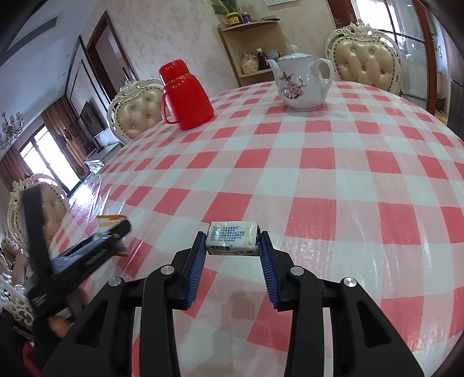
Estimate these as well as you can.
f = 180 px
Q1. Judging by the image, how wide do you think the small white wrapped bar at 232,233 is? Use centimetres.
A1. The width across the small white wrapped bar at 232,233 works out to 2.3 centimetres.

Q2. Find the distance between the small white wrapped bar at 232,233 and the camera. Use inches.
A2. From the lens, the small white wrapped bar at 232,233 is about 4.4 inches away.

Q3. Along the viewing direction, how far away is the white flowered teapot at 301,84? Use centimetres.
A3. The white flowered teapot at 301,84 is at a depth of 32.8 centimetres.

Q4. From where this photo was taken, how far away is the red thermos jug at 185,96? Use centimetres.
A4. In this image, the depth of the red thermos jug at 185,96 is roughly 47.2 centimetres.

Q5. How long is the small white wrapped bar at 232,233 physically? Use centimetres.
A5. The maximum extent of the small white wrapped bar at 232,233 is roughly 3.3 centimetres.

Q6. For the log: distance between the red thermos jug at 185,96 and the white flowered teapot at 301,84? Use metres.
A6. The distance separating the red thermos jug at 185,96 and the white flowered teapot at 301,84 is roughly 0.334 metres.

